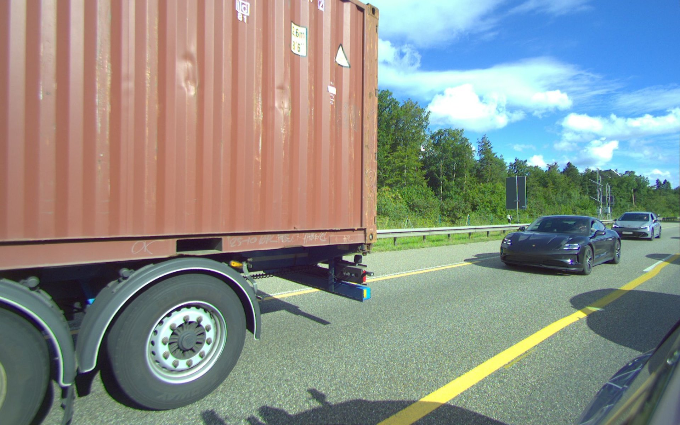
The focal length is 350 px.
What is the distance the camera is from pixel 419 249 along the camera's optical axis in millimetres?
13232

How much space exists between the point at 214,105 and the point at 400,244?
40.1 ft

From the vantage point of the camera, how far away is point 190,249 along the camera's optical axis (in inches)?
127

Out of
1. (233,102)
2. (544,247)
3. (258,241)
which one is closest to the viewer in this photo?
(233,102)

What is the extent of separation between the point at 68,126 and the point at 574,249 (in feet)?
31.6

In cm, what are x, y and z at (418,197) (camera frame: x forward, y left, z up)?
(3179, -748, 97)

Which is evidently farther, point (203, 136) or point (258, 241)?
point (258, 241)

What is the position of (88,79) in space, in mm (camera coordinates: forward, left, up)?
(2232, 1567, 787)

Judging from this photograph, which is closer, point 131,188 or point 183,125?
point 131,188

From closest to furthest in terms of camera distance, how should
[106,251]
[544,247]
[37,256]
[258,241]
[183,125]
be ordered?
[37,256]
[106,251]
[183,125]
[258,241]
[544,247]

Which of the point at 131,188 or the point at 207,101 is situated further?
the point at 207,101

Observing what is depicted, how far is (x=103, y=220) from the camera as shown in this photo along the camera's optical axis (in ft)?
7.55

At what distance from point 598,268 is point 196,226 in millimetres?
10187

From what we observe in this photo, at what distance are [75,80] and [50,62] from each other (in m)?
0.15

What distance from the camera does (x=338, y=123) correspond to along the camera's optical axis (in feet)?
11.9

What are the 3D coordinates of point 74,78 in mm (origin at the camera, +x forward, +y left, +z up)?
(2174, 1615, 771)

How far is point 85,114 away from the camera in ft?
7.27

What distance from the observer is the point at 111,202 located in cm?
231

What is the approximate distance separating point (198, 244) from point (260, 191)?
2.82ft

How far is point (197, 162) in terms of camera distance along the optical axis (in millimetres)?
2732

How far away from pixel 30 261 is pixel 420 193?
32271 mm

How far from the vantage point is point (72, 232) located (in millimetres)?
2180

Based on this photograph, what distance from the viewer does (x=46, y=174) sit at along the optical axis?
84.0 inches
